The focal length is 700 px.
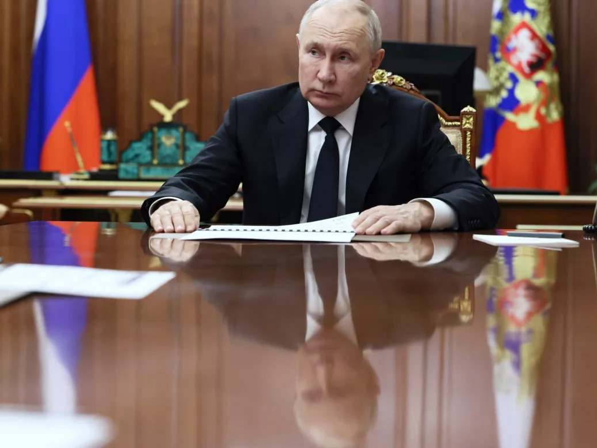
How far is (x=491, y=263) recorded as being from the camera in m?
1.13

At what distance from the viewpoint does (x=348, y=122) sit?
223 cm

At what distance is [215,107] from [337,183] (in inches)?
137

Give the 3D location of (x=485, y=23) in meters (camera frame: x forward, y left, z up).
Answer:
(5.15, -1.39, 1.49)

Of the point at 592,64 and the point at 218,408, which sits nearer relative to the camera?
the point at 218,408

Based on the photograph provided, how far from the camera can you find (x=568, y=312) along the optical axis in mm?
724

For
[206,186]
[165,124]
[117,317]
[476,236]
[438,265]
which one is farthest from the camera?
[165,124]

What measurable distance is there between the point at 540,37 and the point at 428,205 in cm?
345

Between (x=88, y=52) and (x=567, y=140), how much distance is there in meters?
3.64

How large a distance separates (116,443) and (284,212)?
182 centimetres

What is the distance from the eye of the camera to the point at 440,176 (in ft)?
7.15

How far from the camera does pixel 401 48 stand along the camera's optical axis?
308cm

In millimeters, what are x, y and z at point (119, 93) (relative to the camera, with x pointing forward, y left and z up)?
(5253, 1348, 985)

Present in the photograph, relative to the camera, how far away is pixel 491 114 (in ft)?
16.0

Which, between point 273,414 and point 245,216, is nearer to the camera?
point 273,414

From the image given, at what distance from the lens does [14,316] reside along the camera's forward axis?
26.0 inches

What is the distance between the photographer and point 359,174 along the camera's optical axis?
2122 millimetres

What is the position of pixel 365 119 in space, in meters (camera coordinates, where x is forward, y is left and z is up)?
(2.22, -0.21, 0.33)

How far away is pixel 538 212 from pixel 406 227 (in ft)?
6.49

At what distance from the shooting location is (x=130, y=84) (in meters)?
5.24

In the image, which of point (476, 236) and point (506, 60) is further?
point (506, 60)

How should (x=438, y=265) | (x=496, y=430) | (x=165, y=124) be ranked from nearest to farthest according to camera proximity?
(x=496, y=430), (x=438, y=265), (x=165, y=124)

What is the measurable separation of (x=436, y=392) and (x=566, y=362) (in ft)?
0.44
